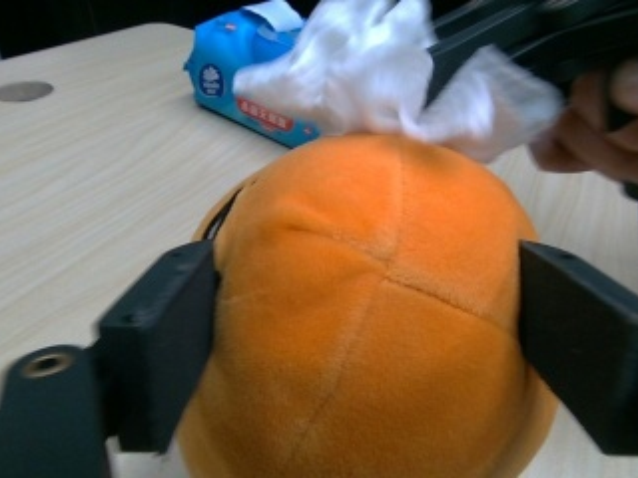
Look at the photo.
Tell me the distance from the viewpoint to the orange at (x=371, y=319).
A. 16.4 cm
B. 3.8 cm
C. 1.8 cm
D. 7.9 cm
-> D.
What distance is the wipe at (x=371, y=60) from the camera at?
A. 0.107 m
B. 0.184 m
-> A.
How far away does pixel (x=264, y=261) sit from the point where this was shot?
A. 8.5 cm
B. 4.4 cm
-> A.
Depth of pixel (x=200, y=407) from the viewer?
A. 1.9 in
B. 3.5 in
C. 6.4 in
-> B.
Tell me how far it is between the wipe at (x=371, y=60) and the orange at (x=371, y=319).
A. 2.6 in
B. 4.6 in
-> A.
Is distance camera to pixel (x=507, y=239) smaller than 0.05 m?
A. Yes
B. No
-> B.
